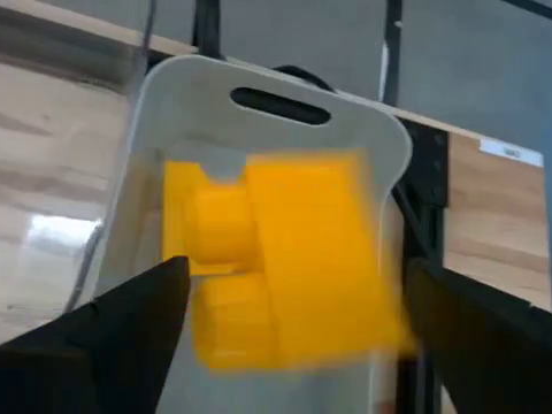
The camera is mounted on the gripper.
The distance separating the spot at pixel (x=353, y=107) and the yellow brick at (x=282, y=262) is roughly 11.3 cm.
Relative to the camera, the spot at pixel (x=368, y=151) sits at a depth of 20.9 cm.
Judging by eye, the yellow brick at (x=282, y=262) is 12.3 cm from the camera.
Of the two, the spot at pixel (x=419, y=354) and the spot at pixel (x=215, y=355), the farther is the spot at pixel (x=419, y=354).
Of the spot at pixel (x=104, y=252) and the spot at pixel (x=353, y=107), the one in front from the camera's view is the spot at pixel (x=104, y=252).
Between the spot at pixel (x=100, y=346) and the spot at pixel (x=31, y=234), the one that comes first in depth is the spot at pixel (x=100, y=346).
